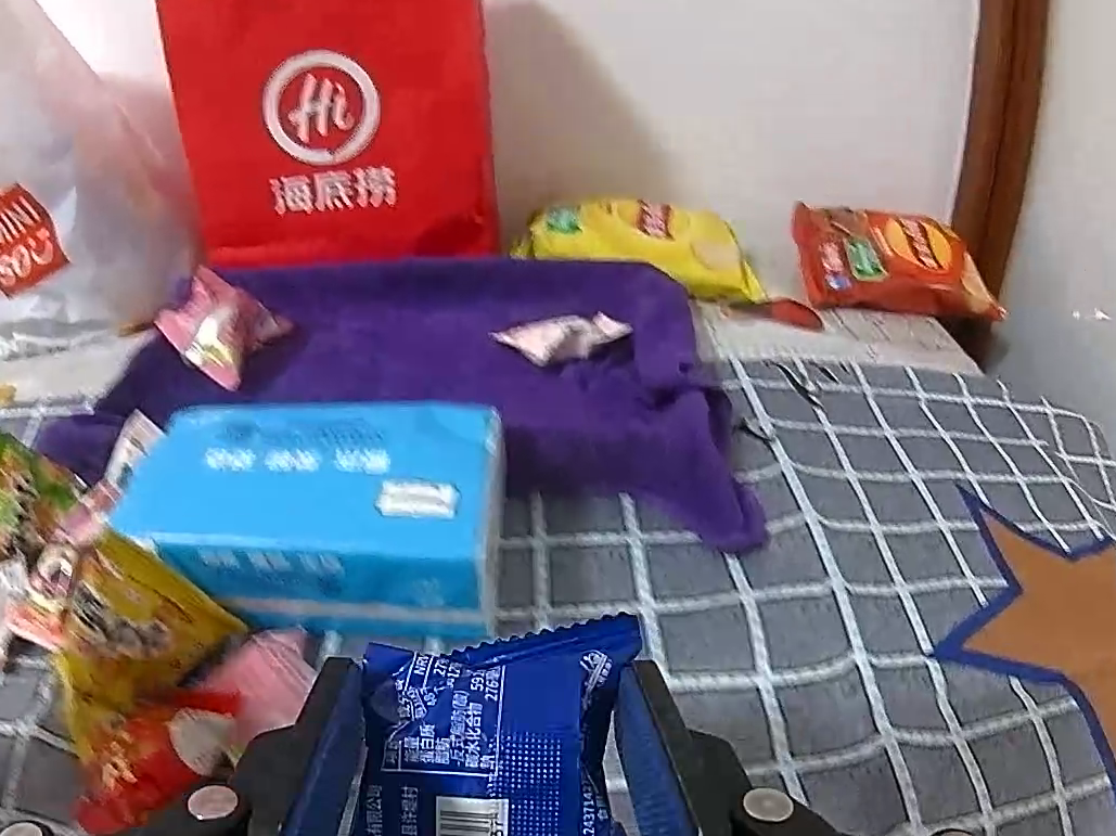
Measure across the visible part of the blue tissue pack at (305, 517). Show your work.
Actual size ≈ 9.3 cm
Opposite edges: (300, 627), (311, 405)
Size in the image = √((311 − 300)² + (627 − 405)²) = 222 px
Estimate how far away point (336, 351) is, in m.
0.424
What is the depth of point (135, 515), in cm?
23.9
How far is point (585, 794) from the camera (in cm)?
9.9
